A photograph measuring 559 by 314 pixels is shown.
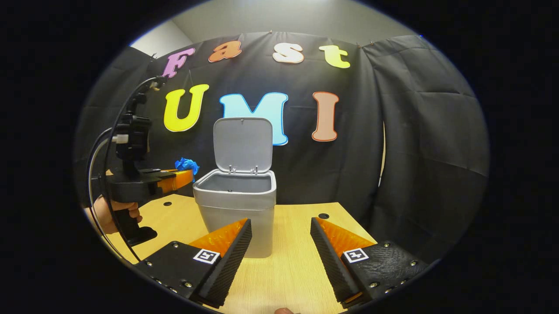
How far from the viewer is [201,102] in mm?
570

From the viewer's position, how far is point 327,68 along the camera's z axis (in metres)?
0.583

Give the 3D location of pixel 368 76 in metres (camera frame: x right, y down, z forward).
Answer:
(0.553, -0.607, 0.583)

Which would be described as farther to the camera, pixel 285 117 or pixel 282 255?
pixel 285 117

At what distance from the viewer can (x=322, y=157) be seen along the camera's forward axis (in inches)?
27.64

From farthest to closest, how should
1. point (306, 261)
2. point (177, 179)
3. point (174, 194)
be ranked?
point (174, 194) → point (306, 261) → point (177, 179)

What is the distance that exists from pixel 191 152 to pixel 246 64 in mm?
612

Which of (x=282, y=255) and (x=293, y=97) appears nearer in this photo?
(x=282, y=255)

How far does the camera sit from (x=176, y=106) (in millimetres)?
551

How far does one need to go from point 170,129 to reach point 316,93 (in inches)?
31.54

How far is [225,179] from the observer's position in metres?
0.432

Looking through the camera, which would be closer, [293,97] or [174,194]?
[293,97]

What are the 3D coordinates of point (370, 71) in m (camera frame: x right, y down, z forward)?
(0.578, -0.654, 0.564)

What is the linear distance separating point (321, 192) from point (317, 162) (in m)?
0.198

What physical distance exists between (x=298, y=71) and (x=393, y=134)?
2.072 feet

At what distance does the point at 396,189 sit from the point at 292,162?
24.22 inches

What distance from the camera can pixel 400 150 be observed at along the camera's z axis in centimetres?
53.1

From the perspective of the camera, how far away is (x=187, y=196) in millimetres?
704

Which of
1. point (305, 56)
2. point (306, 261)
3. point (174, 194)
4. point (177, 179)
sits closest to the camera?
point (177, 179)

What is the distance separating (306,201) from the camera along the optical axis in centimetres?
75.3

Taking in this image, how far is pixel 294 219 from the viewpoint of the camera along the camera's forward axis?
0.596 meters

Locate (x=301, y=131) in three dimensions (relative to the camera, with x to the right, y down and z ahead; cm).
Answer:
(10.4, -16.0, 65.3)

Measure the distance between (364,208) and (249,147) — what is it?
0.842 meters
